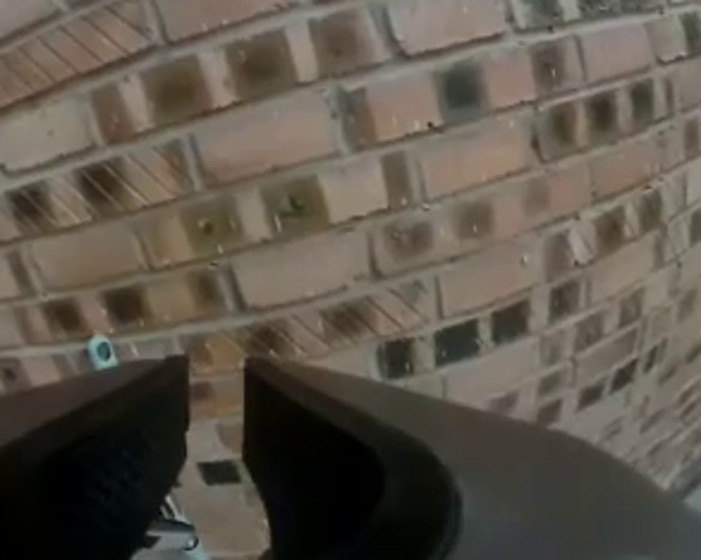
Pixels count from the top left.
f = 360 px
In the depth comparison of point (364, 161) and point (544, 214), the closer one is point (364, 161).
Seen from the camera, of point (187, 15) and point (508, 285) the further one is point (508, 285).
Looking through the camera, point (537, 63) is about 29 cm away.
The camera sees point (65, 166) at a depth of 23 cm.
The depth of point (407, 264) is 34 cm.
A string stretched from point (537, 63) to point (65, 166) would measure 43 cm.
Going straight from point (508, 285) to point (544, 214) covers 8 cm.
